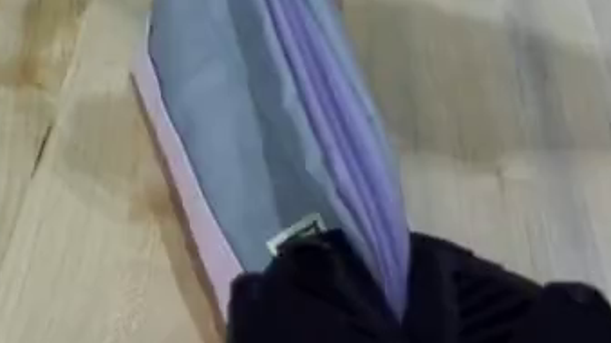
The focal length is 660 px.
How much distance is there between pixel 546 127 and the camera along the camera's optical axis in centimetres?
35.0

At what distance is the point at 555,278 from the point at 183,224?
164mm

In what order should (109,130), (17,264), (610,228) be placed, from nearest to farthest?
(17,264)
(109,130)
(610,228)

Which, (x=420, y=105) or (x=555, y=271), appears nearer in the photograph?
(x=555, y=271)

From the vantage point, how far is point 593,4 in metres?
0.420

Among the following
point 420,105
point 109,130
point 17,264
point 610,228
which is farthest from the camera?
point 420,105

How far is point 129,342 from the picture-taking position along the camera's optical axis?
0.785ft

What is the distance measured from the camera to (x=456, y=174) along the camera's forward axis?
321mm

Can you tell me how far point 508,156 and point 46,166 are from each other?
218 millimetres

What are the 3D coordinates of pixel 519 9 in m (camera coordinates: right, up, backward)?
(0.121, 0.093, -0.404)

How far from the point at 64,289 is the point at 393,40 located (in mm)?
220

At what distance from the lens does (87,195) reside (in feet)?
0.894

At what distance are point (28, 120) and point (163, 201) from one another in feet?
0.250

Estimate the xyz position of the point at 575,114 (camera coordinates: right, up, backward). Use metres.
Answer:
(0.136, 0.029, -0.361)

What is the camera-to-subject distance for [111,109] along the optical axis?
0.993ft

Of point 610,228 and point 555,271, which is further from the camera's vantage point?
point 610,228

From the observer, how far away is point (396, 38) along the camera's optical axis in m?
0.370

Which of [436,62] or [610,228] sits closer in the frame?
[610,228]

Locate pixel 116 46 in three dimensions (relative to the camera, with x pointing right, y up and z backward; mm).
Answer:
(-96, 64, -328)

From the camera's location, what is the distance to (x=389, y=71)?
353mm

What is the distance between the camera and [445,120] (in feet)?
1.117

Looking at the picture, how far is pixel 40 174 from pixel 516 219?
0.213 meters
